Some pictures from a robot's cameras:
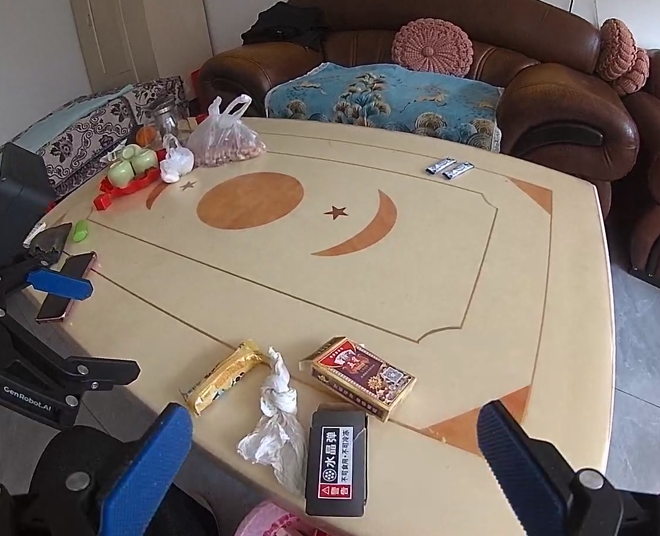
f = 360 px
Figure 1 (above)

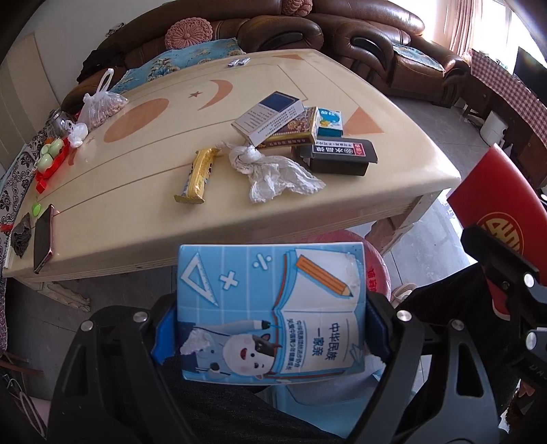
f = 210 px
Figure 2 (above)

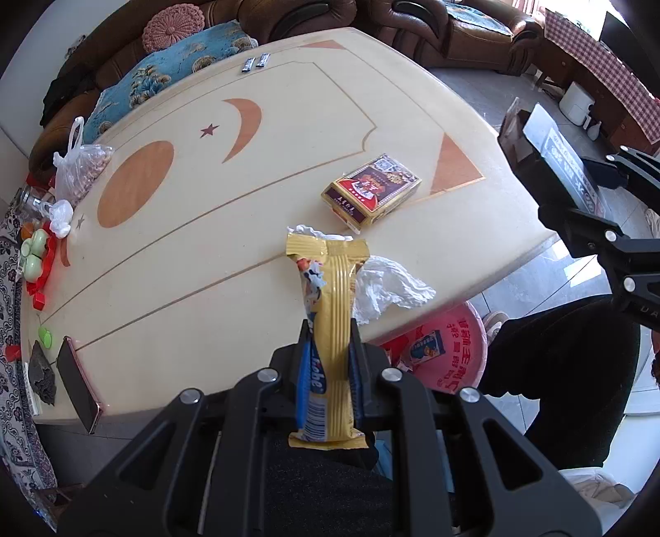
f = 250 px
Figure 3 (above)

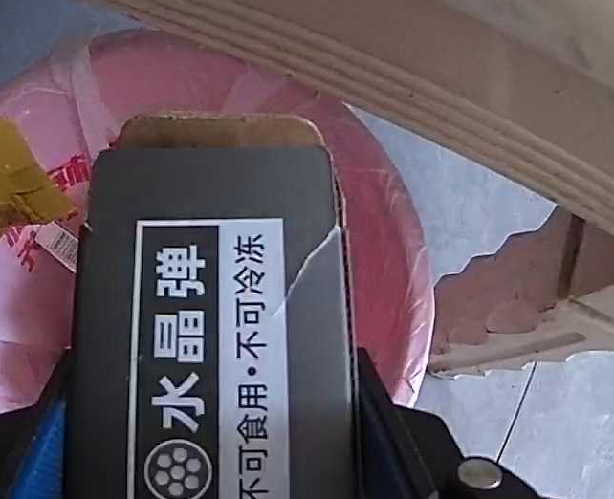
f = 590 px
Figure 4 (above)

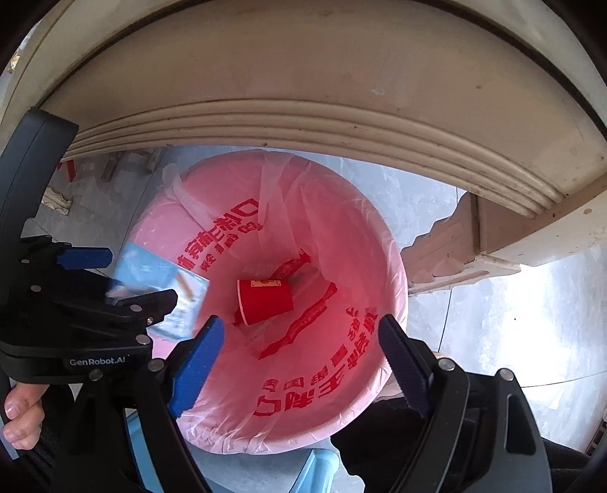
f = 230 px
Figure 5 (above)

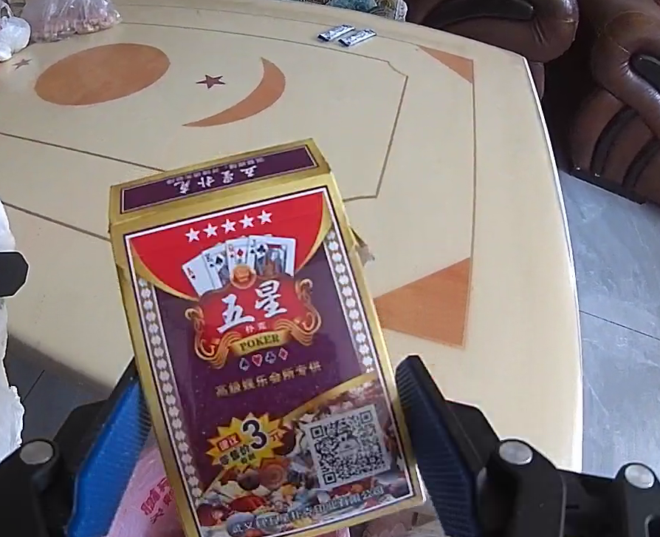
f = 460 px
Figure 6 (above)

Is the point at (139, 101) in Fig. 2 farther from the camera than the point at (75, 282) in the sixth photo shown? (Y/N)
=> Y
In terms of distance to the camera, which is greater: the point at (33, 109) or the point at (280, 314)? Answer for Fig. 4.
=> the point at (33, 109)
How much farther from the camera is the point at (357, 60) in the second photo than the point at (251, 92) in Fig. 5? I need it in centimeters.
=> 94.5cm
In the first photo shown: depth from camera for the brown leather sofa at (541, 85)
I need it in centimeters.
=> roughly 87.9cm
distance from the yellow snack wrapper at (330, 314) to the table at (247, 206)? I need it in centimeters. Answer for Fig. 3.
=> roughly 24.1cm
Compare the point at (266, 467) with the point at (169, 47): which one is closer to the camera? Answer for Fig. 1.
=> the point at (266, 467)
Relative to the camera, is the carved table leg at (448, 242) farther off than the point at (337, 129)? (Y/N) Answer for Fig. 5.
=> Y
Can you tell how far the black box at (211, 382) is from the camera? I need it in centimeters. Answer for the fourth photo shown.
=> roughly 9.9cm
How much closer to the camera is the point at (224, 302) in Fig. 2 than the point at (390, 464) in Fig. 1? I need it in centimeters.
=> 21.7cm
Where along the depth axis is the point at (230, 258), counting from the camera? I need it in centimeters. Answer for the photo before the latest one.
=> roughly 34.3cm
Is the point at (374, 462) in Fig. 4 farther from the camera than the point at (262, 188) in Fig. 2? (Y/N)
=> N
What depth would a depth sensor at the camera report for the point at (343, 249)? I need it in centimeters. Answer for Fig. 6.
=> roughly 11.1cm
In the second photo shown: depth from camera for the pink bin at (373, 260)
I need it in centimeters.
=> roughly 40.8cm
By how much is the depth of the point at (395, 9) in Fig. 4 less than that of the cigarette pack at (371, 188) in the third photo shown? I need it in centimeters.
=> 11.2cm
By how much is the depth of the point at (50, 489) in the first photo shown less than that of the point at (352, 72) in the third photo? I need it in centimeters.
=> 34.8cm
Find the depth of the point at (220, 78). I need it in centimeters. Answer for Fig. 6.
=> roughly 55.7cm
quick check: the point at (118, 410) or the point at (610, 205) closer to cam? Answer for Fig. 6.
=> the point at (118, 410)
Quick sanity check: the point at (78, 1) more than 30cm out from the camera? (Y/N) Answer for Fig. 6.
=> Y
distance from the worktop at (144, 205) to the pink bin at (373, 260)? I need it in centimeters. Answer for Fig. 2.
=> roughly 43.7cm
